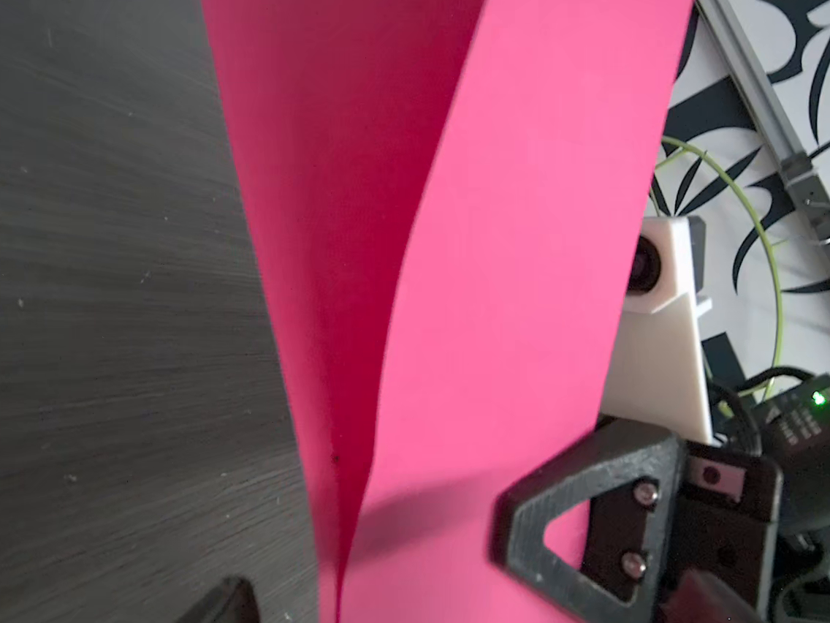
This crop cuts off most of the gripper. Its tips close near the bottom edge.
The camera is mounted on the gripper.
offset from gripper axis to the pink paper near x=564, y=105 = 1.8 centimetres right, 8.3 centimetres up
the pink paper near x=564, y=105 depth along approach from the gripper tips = 2.5 centimetres
